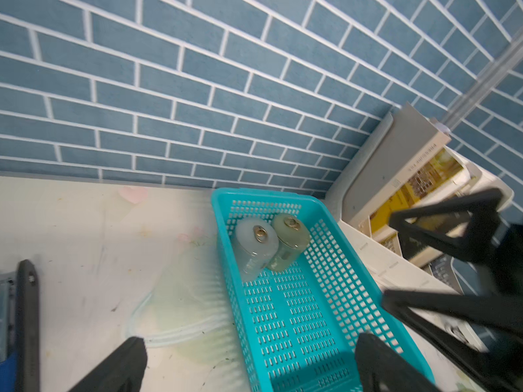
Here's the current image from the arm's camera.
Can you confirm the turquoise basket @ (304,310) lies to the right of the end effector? yes
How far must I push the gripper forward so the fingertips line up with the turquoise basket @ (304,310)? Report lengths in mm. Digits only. 235
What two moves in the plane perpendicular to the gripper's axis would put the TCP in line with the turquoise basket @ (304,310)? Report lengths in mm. right by 104, then down by 258
